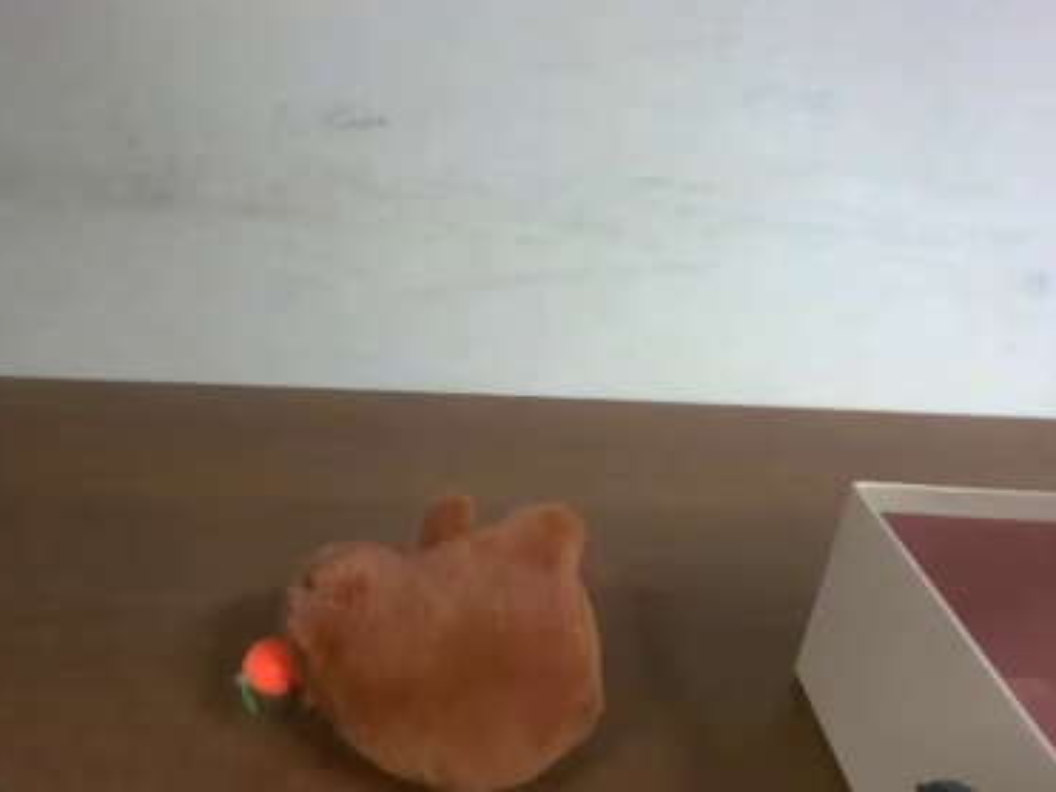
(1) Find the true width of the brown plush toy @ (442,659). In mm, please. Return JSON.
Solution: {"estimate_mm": 110}
